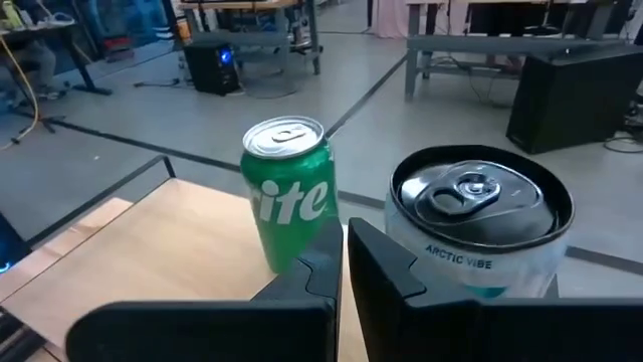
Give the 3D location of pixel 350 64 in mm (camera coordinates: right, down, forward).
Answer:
(341, -1246, 3623)

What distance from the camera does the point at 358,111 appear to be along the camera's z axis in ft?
8.853

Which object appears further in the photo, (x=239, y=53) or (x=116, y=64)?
(x=116, y=64)

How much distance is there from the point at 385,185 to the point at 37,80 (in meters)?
3.608

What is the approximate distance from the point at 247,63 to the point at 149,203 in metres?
3.365

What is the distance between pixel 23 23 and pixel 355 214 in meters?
3.453

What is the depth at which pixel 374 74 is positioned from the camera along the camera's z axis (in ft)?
10.916

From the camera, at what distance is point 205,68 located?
10.316 ft

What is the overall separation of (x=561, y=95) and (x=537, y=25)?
0.724m

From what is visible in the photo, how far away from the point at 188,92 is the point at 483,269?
3731mm

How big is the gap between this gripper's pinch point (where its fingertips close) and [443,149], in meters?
0.049

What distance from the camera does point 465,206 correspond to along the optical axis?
0.323 ft

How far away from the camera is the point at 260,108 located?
293.2cm

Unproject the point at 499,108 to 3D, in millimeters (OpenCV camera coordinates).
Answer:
(1377, -527, 2475)

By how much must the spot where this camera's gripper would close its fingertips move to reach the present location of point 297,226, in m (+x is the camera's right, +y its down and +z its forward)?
(-0.025, 0.015, 0.115)

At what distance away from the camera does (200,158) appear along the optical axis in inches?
91.81

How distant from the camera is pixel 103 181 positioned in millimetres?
2207

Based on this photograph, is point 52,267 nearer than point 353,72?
Yes

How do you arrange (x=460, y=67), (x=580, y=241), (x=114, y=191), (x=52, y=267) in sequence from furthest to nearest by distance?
(x=460, y=67)
(x=114, y=191)
(x=580, y=241)
(x=52, y=267)

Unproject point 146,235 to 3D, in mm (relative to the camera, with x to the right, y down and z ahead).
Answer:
(-177, 60, 331)

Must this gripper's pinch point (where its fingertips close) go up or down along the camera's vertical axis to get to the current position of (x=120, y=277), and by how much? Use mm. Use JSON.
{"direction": "down", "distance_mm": 71}

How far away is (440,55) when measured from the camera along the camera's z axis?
2.756 meters

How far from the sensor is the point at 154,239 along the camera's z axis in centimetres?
32.5

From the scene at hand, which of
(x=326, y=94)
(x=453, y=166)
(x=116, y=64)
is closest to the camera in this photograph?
(x=453, y=166)

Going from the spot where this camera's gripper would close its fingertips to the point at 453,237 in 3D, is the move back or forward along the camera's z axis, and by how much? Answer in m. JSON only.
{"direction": "back", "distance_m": 0.021}

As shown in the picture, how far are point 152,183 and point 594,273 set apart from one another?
2.285 m

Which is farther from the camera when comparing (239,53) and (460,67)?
(239,53)
